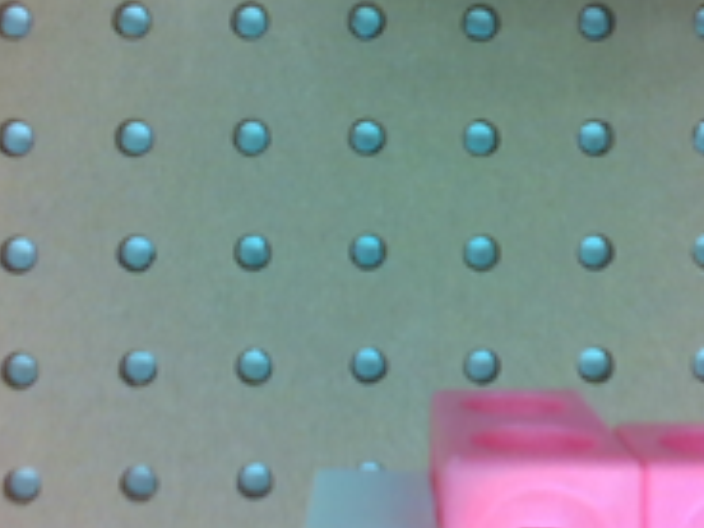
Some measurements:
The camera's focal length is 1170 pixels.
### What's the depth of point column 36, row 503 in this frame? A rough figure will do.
Point column 36, row 503 is at a depth of 27cm.

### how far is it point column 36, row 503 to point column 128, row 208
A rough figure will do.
distance from point column 36, row 503 to point column 128, row 208 is roughly 7cm

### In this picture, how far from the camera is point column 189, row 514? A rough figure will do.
Point column 189, row 514 is at a depth of 27cm.

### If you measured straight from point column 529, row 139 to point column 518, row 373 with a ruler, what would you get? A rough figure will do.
Point column 529, row 139 and point column 518, row 373 are 5cm apart.

